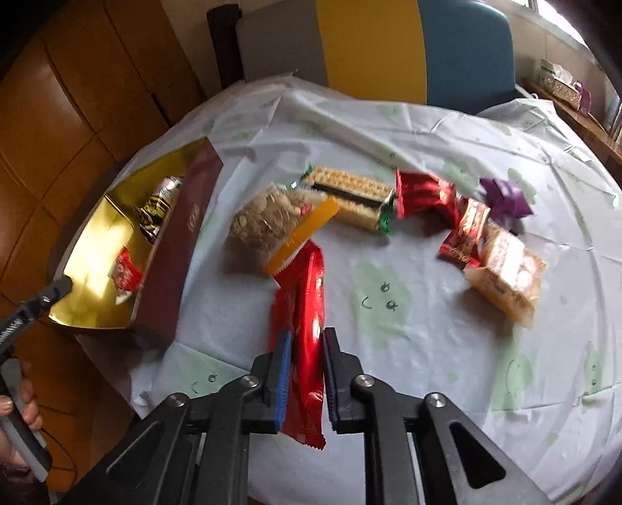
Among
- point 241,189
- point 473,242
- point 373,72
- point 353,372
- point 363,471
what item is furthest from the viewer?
point 373,72

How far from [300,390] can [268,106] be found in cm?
47.8

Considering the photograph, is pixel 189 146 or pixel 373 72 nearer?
pixel 189 146

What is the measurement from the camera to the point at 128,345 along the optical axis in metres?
0.185

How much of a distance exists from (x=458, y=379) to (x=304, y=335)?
11.0cm

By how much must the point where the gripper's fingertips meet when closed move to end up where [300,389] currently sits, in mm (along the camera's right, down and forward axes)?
(-3, 16, -32)

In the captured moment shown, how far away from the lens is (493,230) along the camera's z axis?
0.521 ft

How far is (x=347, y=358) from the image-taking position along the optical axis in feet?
0.305

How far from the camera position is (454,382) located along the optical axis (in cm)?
12.2

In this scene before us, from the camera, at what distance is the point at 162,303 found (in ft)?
0.574

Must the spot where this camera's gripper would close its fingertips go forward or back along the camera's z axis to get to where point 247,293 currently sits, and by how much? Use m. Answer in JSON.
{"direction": "forward", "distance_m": 0.060}

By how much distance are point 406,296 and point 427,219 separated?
0.267 feet

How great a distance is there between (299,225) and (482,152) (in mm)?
280

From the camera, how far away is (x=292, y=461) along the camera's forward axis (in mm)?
118

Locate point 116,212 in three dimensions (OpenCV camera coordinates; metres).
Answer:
(-0.383, -0.119, 0.359)

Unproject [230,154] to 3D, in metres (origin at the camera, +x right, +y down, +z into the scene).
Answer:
(-0.115, -0.180, 0.323)

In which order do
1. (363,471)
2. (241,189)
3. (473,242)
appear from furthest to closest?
(241,189) → (473,242) → (363,471)

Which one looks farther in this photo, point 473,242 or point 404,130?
point 404,130

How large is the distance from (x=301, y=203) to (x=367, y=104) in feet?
1.016

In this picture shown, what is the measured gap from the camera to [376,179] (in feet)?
0.753

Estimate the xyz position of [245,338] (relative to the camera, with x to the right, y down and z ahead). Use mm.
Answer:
(-45, 50, 169)

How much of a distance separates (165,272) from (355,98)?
35.72 inches

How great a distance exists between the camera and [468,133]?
254 mm

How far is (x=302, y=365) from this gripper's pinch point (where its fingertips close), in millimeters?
27

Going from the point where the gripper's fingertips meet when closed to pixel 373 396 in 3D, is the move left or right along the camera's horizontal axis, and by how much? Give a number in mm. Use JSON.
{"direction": "right", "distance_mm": 21}

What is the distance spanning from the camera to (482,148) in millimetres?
231
